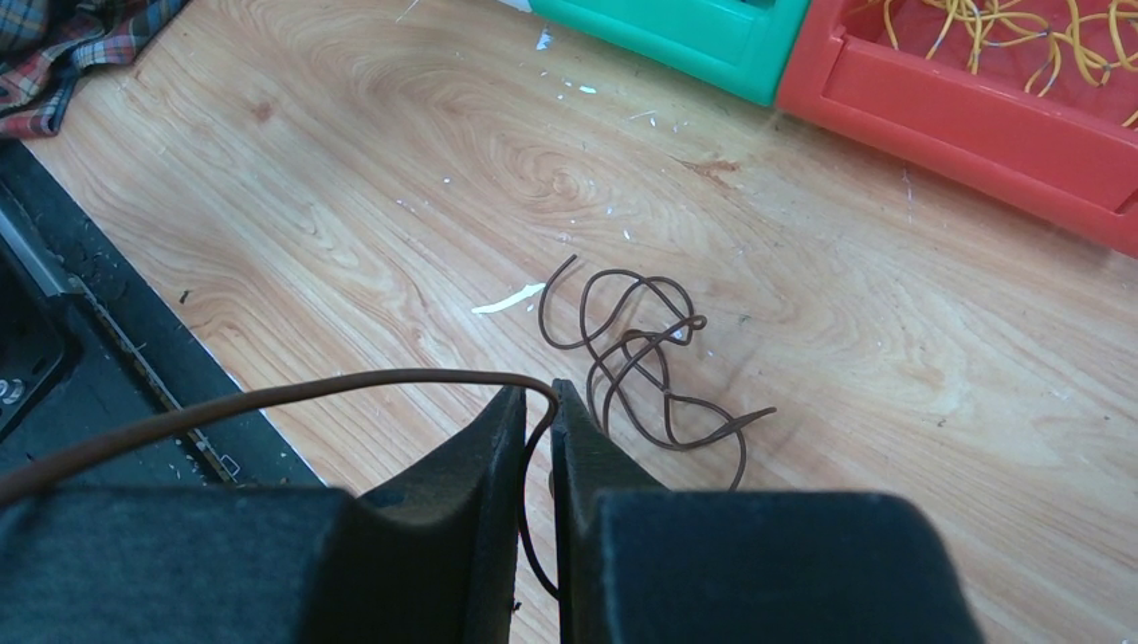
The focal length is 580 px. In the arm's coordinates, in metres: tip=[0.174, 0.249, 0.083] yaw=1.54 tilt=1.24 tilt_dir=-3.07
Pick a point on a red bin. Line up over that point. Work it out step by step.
Red bin: pixel (966, 114)
Where the gripper would land: (605, 439)
Offset right in the image ≈ 0.123 m
Offset up in the image ≈ 0.084 m
Image right, in the arm's axes = (cos(yaw), sin(yaw)) = (cos(1.54), sin(1.54)) = (0.031, 1.000)
Image up, in the arm's axes = (-sin(yaw), cos(yaw)) = (-1.000, 0.031)
Move = offset right × image right + offset up × image up = 0.123 × (0.031, 1.000) + 0.084 × (-1.000, 0.031) = (-0.080, 0.126) m
Goal = tip + move = (0.174, 0.249) + (-0.080, 0.126) = (0.094, 0.375) m
Length of the move = √((-0.080)² + 0.126²) = 0.149 m
Lined up already (within 0.02 m)? 0.149 ≥ 0.02, so no
